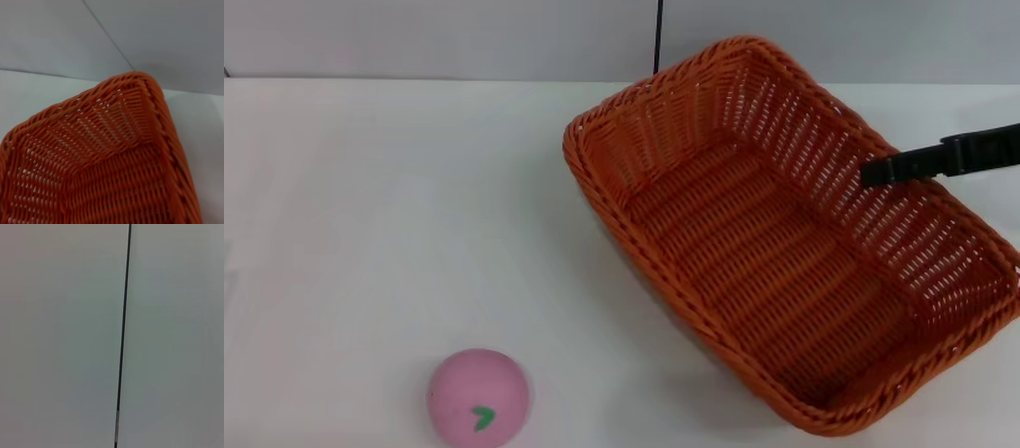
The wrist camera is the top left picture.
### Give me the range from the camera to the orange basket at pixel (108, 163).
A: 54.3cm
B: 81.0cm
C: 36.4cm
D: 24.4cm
C

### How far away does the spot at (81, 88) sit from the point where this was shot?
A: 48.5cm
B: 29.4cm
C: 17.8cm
A

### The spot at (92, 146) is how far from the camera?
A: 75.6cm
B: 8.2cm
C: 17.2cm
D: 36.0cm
D

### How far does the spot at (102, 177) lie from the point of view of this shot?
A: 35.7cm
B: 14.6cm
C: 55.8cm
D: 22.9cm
A

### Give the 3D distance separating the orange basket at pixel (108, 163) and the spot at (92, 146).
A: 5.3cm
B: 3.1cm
B

